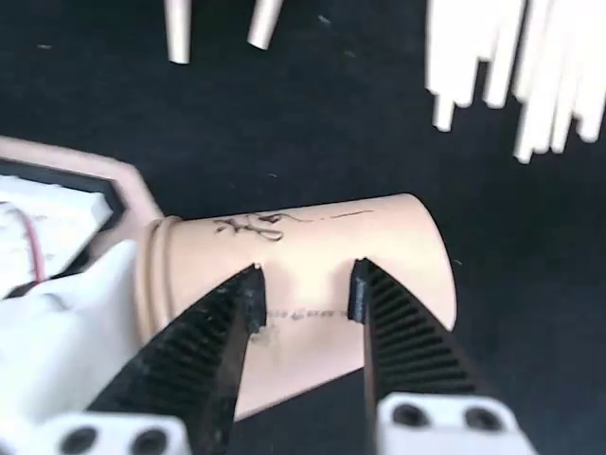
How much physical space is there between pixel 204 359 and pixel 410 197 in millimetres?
102

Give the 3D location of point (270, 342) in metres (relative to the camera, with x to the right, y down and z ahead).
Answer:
(-0.009, 0.041, 0.146)

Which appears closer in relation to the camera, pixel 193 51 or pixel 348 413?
pixel 193 51

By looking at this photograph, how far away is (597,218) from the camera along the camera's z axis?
175 mm

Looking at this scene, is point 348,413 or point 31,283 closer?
point 31,283

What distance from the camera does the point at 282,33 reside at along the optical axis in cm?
14.1

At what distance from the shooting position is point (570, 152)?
0.162 metres

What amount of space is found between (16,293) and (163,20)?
4.57 inches

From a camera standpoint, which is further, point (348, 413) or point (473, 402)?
point (348, 413)

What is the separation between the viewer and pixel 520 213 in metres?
0.173

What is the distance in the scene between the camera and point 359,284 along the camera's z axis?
126 mm

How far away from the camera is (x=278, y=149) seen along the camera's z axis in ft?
0.521

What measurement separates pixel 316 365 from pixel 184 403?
7.4 centimetres

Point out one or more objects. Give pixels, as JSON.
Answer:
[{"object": "tipped paper cup", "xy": [379, 237]}]

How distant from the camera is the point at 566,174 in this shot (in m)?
0.166

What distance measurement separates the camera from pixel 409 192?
0.167 metres

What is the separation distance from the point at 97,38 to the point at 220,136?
4.9 cm

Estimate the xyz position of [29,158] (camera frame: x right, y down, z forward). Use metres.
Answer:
(-0.099, -0.023, 0.159)
